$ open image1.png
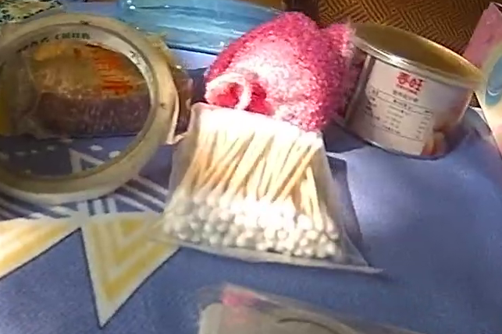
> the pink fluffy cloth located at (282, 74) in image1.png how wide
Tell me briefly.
About 63 mm across.
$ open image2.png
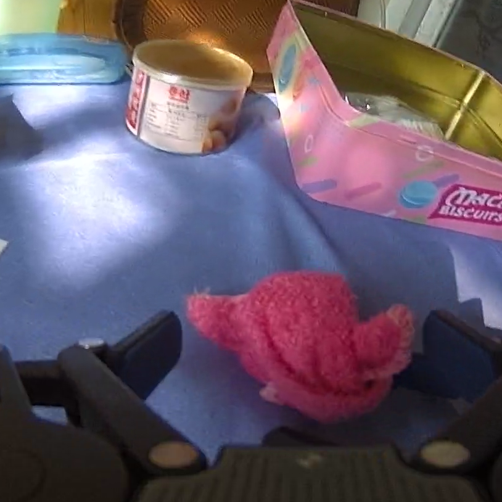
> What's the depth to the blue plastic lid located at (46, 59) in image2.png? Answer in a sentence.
It's about 313 mm away.
